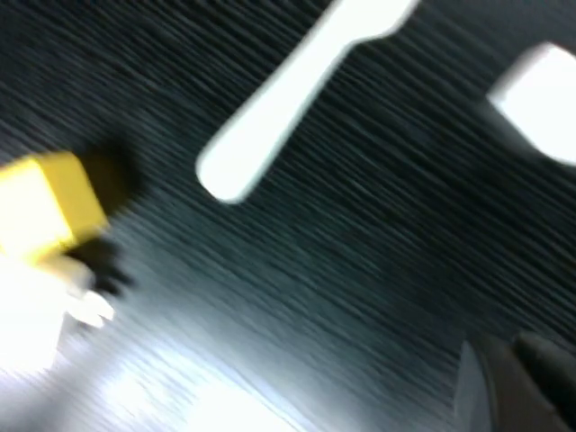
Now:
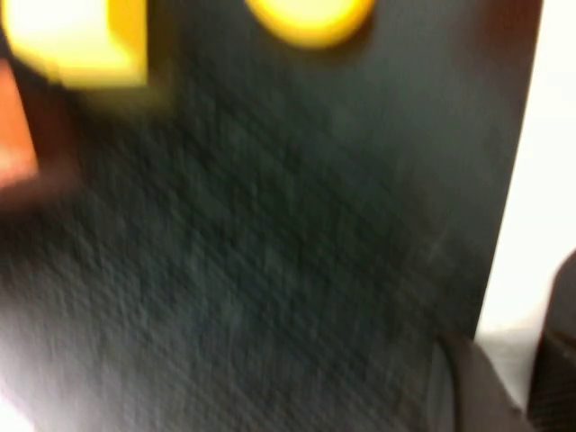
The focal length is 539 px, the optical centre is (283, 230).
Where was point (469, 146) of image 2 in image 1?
out of view
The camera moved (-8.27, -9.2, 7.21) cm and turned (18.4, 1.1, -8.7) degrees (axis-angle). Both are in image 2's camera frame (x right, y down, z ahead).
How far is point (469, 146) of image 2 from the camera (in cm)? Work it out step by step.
Match in image 1: out of view, so can't triangulate
Depth ≈ 21.6 cm
